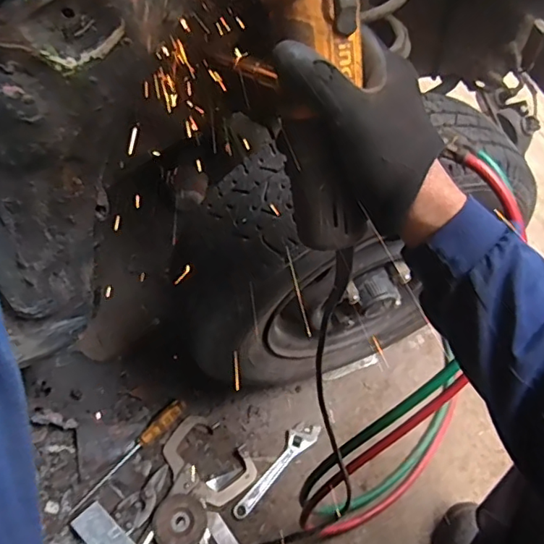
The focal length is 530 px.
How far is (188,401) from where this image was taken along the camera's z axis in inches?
39.50

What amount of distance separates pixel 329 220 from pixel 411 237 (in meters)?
0.061

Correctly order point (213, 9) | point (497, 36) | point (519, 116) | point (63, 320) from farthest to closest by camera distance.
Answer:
1. point (519, 116)
2. point (497, 36)
3. point (213, 9)
4. point (63, 320)

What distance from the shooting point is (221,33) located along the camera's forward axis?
619 millimetres

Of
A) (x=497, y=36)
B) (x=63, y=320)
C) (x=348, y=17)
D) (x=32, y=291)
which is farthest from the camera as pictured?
(x=497, y=36)

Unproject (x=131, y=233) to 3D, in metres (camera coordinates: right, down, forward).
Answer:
(-0.296, -0.083, 1.135)

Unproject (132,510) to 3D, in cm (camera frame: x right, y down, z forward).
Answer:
(-22.1, 37.9, 87.0)

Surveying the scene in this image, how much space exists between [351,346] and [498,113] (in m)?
0.507

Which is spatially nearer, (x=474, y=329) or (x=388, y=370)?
(x=474, y=329)

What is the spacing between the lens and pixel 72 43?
0.335 metres

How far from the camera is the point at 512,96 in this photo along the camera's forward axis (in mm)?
951

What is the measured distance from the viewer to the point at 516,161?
63.4 cm

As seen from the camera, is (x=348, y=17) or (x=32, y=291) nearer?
(x=348, y=17)

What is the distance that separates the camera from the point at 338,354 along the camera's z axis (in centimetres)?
95.1

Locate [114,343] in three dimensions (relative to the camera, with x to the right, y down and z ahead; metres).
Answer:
(-0.302, 0.138, 1.041)

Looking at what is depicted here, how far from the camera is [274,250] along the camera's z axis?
56.4cm

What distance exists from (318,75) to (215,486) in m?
0.767

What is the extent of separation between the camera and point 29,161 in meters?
0.366

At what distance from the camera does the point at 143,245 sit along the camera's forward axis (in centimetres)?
114.6

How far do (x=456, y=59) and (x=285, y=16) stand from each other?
0.672 metres

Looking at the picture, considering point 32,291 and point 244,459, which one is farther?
point 244,459

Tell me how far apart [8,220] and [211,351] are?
33.2 cm

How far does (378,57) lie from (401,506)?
2.547ft
